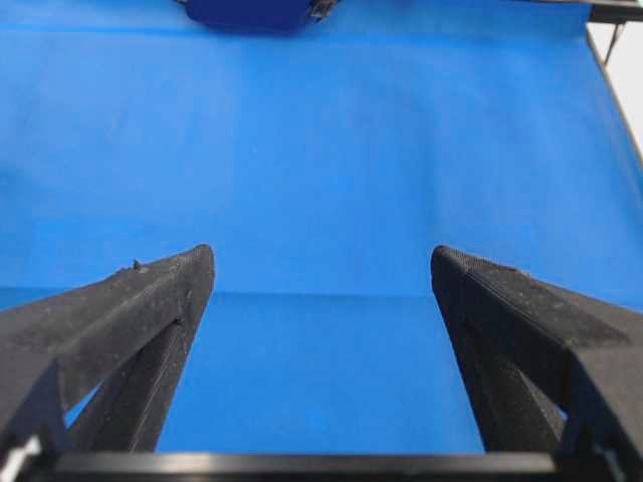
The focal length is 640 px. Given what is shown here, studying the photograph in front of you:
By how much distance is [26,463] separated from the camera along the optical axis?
0.085 meters

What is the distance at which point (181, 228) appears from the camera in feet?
1.478

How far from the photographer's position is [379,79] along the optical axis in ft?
1.818

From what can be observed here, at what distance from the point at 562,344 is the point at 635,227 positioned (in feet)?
1.446

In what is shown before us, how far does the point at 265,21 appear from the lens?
577 mm

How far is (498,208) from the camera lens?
48.2 cm

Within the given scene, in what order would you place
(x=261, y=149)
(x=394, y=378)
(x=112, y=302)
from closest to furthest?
(x=112, y=302) → (x=394, y=378) → (x=261, y=149)

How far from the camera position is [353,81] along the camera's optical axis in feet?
1.804

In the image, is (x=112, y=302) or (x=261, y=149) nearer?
(x=112, y=302)

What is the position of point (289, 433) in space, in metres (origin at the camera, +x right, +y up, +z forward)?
(-0.012, -0.115, 0.373)

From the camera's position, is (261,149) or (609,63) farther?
(609,63)

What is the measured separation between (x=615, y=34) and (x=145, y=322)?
0.644 meters

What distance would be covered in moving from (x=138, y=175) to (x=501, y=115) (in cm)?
30.2

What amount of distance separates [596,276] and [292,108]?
265mm

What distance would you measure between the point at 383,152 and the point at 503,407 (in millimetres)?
393

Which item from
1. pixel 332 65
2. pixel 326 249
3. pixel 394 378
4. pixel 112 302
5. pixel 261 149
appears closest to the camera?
pixel 112 302

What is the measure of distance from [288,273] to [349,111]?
16.6 cm

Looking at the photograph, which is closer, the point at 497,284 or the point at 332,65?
the point at 497,284

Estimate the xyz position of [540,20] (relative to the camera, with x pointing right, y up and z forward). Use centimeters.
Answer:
(21.8, 20.5, 60.5)

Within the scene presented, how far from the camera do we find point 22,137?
488 millimetres

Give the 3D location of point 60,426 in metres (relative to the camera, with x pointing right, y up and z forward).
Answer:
(-0.036, -0.027, 0.091)

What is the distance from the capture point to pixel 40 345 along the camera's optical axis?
94 millimetres

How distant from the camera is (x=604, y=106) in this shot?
1.828 feet
